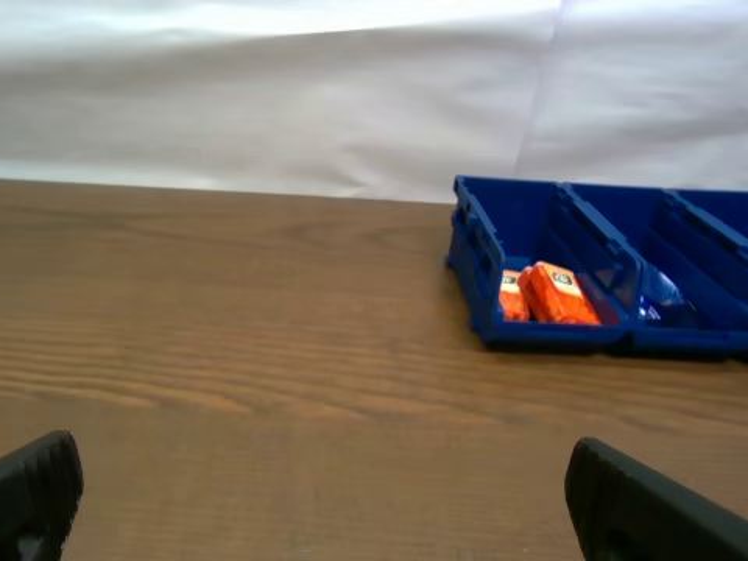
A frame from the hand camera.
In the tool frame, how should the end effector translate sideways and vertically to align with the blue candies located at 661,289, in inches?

10.1 in right, 4.3 in down

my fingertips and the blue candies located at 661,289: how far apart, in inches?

16.1 in

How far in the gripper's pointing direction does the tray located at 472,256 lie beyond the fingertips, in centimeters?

31.1 cm

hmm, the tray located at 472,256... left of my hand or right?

Right

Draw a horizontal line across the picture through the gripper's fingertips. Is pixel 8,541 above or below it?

Below

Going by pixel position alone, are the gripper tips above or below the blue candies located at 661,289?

Below

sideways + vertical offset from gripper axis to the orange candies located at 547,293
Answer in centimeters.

15.8 cm right, 10.2 cm down

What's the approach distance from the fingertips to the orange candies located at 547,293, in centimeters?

27.3 cm

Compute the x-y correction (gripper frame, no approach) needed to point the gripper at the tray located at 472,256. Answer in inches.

4.3 in right, 3.5 in down

